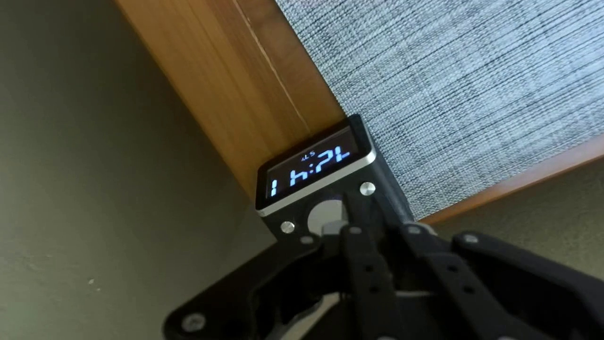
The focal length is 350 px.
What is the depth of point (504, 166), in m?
0.29
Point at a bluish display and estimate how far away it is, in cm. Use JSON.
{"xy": [311, 163], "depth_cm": 26.8}
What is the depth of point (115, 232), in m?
0.47
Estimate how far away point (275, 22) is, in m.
0.26
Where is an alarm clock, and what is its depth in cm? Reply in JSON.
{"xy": [332, 169], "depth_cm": 24.8}
